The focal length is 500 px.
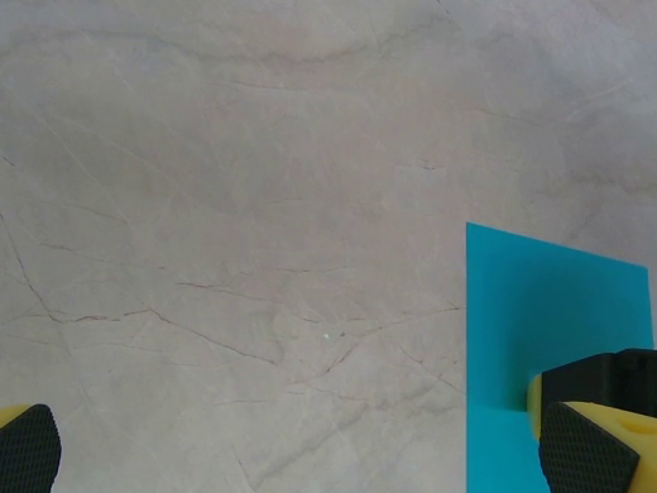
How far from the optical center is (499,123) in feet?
1.073

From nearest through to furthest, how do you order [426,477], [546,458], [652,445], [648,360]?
[652,445]
[546,458]
[648,360]
[426,477]

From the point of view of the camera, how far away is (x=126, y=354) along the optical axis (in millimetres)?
187

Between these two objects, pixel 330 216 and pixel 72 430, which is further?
pixel 330 216

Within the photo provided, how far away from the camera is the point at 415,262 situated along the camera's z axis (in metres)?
0.271

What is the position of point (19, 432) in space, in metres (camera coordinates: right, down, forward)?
(-0.051, 0.031, 0.079)

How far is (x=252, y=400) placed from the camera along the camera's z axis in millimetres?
211

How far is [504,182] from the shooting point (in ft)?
1.049

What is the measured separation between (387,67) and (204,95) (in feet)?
0.374

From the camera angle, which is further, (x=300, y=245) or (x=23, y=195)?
(x=300, y=245)

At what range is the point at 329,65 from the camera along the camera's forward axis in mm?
261

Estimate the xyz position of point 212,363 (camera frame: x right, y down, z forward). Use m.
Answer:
(-0.048, 0.049, 0.204)

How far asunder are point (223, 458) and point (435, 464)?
0.115 meters

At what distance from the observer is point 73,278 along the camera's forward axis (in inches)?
7.12

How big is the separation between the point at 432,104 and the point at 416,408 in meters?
0.173

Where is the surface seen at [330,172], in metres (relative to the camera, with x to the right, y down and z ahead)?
(0.001, -0.037, 0.250)

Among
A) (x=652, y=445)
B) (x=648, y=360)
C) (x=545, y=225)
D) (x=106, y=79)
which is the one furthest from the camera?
(x=545, y=225)

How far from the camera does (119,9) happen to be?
0.205m

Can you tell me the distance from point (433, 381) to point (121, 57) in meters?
0.216

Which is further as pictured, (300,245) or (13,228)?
(300,245)

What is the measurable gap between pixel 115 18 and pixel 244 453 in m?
0.192

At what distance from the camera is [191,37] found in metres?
0.221

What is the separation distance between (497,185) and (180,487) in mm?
244
